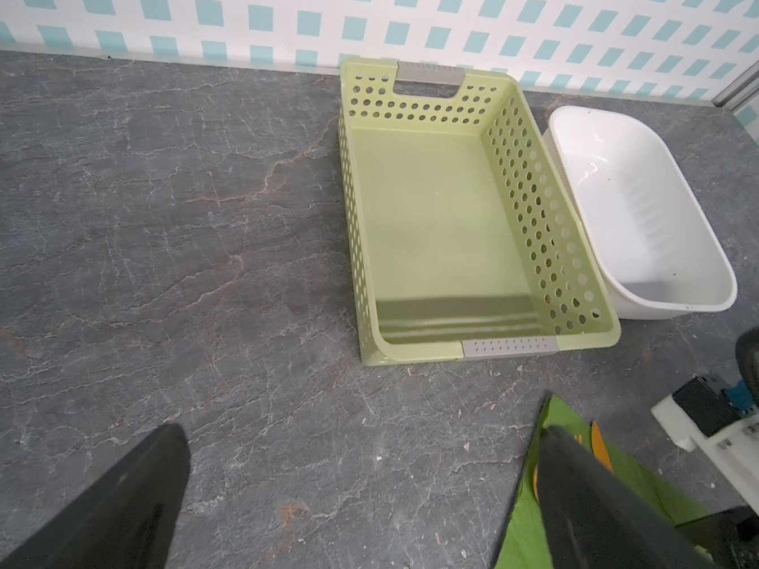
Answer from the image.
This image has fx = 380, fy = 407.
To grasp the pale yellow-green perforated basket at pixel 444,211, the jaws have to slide right.
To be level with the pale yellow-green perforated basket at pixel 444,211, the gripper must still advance 0.332 meters.
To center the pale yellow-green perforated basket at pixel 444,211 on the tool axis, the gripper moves 0.101 meters right and 0.085 meters down.
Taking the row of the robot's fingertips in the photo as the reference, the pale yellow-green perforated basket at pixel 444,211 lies above it.
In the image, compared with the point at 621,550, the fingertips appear higher.
